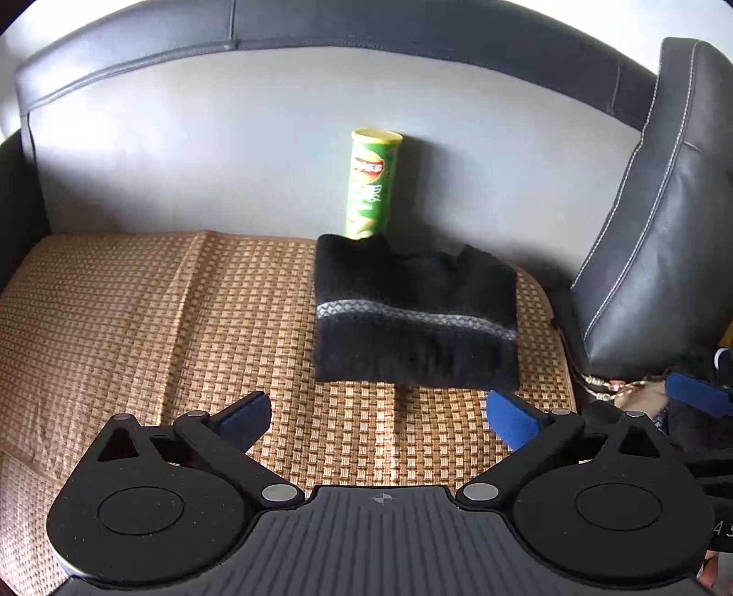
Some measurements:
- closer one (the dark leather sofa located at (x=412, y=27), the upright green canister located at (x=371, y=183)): the dark leather sofa
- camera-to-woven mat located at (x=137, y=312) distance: 44cm
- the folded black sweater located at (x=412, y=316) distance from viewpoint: 45cm
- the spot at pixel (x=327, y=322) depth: 44cm
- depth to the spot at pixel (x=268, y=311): 48cm
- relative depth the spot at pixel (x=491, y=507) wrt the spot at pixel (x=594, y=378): -42cm
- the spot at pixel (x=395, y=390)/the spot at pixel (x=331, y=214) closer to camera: the spot at pixel (x=395, y=390)
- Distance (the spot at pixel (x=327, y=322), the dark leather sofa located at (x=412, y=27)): 41cm
